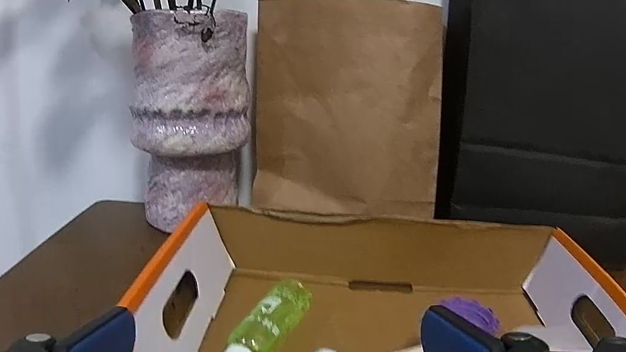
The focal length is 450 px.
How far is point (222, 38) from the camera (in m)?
0.421
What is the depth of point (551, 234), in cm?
36.1
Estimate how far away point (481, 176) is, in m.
0.424
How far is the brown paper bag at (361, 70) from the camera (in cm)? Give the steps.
Real size ≈ 20.4 cm
Edge pixels: (256, 67), (441, 73)
Apparent size = sqrt((441 - 256)^2 + (73 - 67)^2) = 185 px
Distance = focal length * real size / apparent size = 450 * 20.4 / 185 = 49.6 cm
